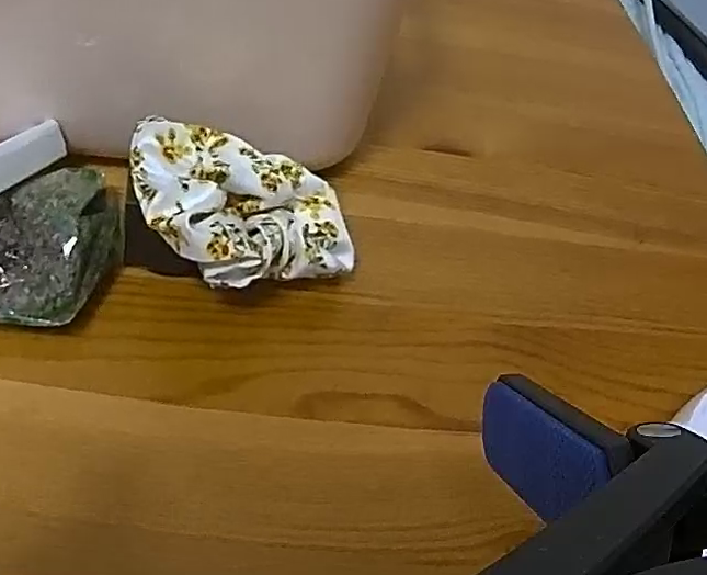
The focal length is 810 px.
Operator: Checking: how far is the spot at 559,491 from my camera right now?
Options: 5.8 cm | 11.4 cm
Robot: 11.4 cm
Operator: what is distance of the spot at 36,358 to the camera
Options: 5.4 cm | 2.5 cm | 11.6 cm | 25.1 cm
Robot: 25.1 cm
Operator: Report the depth value at the spot at 351,10.
Options: 26.3 cm | 38.4 cm | 12.3 cm | 18.0 cm
Robot: 26.3 cm
Operator: Now determine: the spot at 539,370 or the spot at 593,203, which is farther from the camera?
Options: the spot at 539,370 | the spot at 593,203
Robot: the spot at 593,203
Operator: Depth to the spot at 112,397, please.
Options: 24.8 cm | 38.6 cm
Robot: 24.8 cm
Operator: The spot at 454,15 to the spot at 593,203, how far?
Options: 15.8 cm | 29.7 cm | 4.4 cm | 8.4 cm
Robot: 15.8 cm
Operator: Find the distance between the spot at 454,15 and the camera.
Options: 45.6 cm | 17.6 cm | 11.0 cm | 28.3 cm
Robot: 45.6 cm
